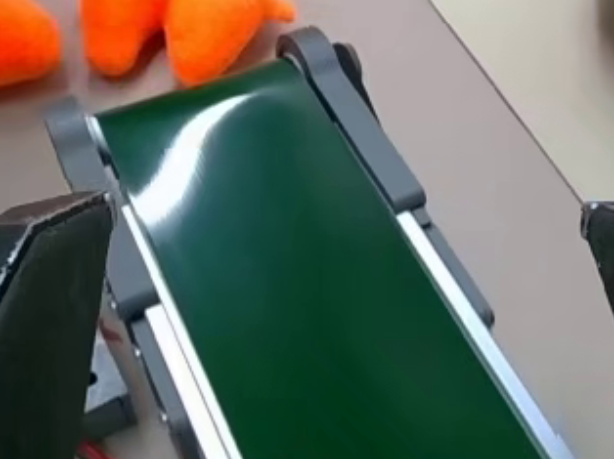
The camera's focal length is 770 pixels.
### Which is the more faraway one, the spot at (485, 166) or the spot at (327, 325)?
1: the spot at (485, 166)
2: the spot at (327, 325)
1

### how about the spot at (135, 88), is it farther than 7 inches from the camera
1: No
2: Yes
2

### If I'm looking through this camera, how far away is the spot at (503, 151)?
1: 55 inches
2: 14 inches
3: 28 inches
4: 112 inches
2

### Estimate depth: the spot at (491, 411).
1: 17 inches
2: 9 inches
2

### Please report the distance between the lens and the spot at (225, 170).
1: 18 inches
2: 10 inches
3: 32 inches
2

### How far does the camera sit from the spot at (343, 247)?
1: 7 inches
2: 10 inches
2

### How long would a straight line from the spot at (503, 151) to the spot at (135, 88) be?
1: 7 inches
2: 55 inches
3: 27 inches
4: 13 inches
1

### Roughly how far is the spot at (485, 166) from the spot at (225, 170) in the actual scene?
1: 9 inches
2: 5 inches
2

